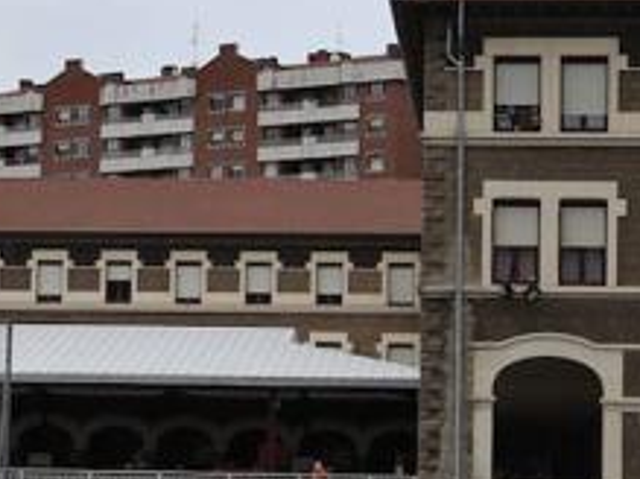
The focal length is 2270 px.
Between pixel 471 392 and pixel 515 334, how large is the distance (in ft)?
5.49

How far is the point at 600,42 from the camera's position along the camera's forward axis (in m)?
52.9

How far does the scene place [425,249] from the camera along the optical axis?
5294 centimetres

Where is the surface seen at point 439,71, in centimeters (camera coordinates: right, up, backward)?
(277, 390, -5309)

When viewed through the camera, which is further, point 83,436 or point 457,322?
point 83,436

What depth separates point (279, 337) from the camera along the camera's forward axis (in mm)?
73645

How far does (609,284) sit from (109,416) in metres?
25.9

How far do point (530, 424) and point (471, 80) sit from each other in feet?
43.9

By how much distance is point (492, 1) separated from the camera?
52.5 metres

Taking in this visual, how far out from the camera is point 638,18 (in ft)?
173

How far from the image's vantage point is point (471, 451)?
52.3 m

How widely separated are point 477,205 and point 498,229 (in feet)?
2.50

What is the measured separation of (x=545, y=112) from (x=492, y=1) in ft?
9.25

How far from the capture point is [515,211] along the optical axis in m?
52.7

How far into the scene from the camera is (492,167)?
52.6 metres

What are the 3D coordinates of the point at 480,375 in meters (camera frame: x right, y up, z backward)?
(3.68, -3.13, -52.37)

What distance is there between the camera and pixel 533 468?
5927 cm

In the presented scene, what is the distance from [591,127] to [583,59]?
5.24 ft

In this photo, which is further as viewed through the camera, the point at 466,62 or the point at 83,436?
the point at 83,436

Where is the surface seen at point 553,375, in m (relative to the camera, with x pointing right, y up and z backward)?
(5.70, -3.33, -55.79)

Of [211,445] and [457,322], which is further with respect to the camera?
[211,445]
